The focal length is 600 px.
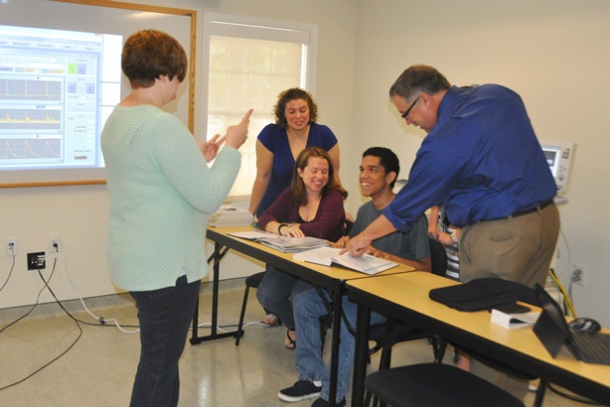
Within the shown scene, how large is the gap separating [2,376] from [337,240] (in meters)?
1.85

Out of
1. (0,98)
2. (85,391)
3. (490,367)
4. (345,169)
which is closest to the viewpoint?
(490,367)

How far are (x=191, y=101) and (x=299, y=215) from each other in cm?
158

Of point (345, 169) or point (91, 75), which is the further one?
point (345, 169)

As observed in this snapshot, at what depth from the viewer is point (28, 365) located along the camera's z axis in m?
3.17

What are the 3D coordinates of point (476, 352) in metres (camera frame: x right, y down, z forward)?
(0.59, 0.51, 2.04)

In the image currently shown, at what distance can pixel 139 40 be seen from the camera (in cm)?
178

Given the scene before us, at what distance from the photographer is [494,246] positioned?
224 cm

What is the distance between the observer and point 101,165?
4.03 meters

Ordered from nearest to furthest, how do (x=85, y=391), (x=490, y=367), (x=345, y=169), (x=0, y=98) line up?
(x=490, y=367) < (x=85, y=391) < (x=0, y=98) < (x=345, y=169)

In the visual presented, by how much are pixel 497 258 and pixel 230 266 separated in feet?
9.12

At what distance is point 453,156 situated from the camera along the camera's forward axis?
2.15 metres

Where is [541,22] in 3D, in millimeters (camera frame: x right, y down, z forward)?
(1434, -1097, 3604)

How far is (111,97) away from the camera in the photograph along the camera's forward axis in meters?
3.98

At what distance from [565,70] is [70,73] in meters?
3.05

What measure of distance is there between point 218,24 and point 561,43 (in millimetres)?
2346

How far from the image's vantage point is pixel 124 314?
13.3 ft

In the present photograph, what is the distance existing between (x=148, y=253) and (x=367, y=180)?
1526 mm

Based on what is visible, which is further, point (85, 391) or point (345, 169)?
point (345, 169)

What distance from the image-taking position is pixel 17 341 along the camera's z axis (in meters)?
3.50

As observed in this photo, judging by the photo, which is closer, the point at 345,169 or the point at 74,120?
the point at 74,120

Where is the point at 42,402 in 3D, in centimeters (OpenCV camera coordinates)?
(-122, 93, 277)

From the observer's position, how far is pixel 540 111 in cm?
362
